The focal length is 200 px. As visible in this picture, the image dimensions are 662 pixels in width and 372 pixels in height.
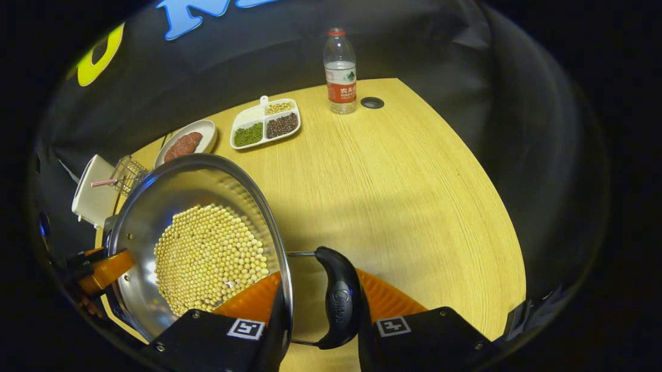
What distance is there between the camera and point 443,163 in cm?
30.7

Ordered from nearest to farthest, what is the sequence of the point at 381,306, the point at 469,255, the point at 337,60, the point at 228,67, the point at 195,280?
the point at 381,306
the point at 195,280
the point at 469,255
the point at 337,60
the point at 228,67

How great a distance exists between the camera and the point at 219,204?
0.198m

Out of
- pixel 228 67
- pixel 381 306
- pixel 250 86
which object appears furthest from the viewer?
pixel 250 86

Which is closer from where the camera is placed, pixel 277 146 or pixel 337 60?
pixel 337 60

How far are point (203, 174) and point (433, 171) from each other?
33.5cm

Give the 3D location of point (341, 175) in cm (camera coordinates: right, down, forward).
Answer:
(1.7, -2.0, 31.2)

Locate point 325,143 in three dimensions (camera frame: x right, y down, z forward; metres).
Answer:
(-0.010, -0.092, 0.358)

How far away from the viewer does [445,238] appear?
9.21 inches

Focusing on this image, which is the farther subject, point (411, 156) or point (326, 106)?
point (326, 106)

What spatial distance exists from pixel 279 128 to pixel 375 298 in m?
0.379

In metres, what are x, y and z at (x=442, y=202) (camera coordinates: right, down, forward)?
(0.174, 0.028, 0.265)

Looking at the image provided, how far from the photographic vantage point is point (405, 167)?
309 millimetres

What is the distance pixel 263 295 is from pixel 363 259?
16.7cm

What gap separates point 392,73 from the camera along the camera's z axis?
47.4 cm

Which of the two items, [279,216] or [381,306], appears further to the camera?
[279,216]

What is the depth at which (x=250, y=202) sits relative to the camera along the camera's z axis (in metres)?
0.168

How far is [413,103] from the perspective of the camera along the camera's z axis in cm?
41.5

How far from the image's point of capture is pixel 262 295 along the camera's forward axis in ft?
0.298

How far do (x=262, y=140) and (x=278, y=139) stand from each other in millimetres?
35

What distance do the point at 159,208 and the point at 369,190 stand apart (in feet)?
1.006

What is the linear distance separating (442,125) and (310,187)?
329mm

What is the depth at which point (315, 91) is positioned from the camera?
0.485 meters
